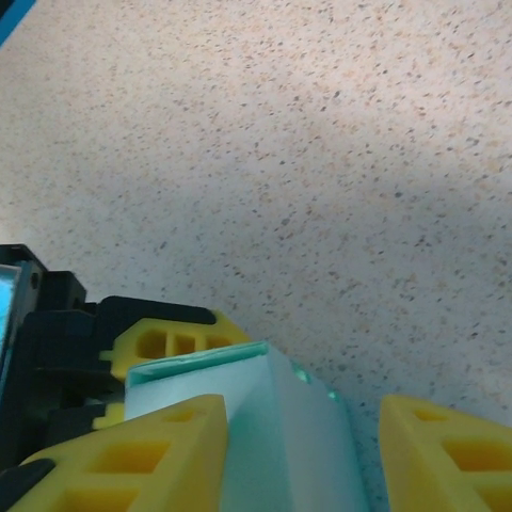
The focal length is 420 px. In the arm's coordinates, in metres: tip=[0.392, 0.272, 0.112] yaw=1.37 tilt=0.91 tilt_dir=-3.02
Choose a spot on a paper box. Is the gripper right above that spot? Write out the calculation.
Paper box: pixel (294, 437)
Going straight down, the gripper lands at: (391, 422)
Error right in the image ≈ -0.008 m
Error up in the image ≈ -0.005 m
Image right, in the arm's axes = (cos(yaw), sin(yaw)) = (cos(1.37), sin(1.37)) = (0.199, 0.980)
Image up, in the arm's axes = (-sin(yaw), cos(yaw)) = (-0.980, 0.199)
Move = error right · image right + error up · image up = -0.008 · (0.199, 0.980) + (-0.005) · (-0.980, 0.199) = (0.003, -0.009) m
Target = tip + move = (0.392, 0.272) + (0.003, -0.009) = (0.395, 0.263) m
Length of the move = √(0.003² + (-0.009)²) = 0.009 m
Lined up (within 0.02 m)? 0.009 < 0.02, so yes
